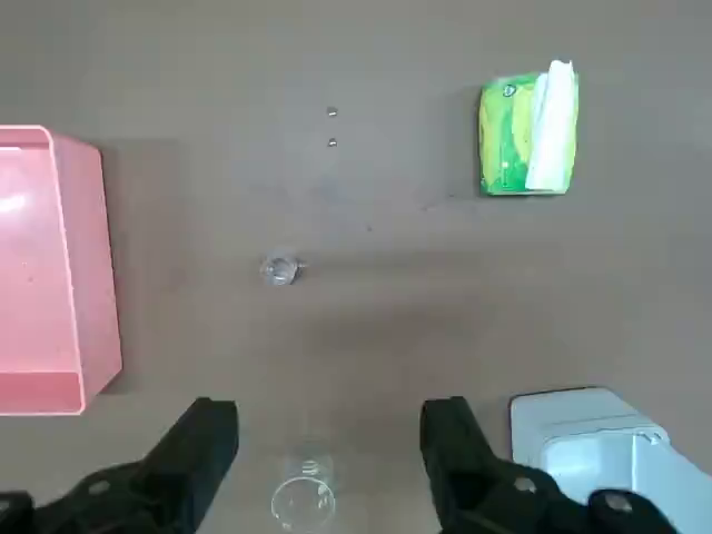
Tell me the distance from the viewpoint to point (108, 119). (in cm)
Roughly 53.2cm.

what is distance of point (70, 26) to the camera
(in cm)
Depth: 51.3cm.

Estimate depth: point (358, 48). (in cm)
Point (358, 48) sits about 52.1cm away.

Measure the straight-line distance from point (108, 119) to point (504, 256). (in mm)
It's about 533mm.

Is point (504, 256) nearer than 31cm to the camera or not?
No

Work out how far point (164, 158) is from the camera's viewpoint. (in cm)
The camera is 54.1cm from point (164, 158).

